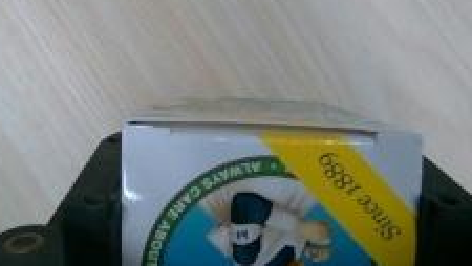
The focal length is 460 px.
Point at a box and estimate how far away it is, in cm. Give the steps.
Position in the image: (271, 185)
Edge pixels: (122, 242), (414, 242)
Size in pixels = 414 - 122 = 292 px
Physical size ≈ 4.7 cm
Depth = focal length · physical size / size in pixels = 460 · 4.7 / 292 = 7.4 cm
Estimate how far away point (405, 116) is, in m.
0.18
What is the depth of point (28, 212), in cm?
17.4
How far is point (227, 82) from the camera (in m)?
0.18
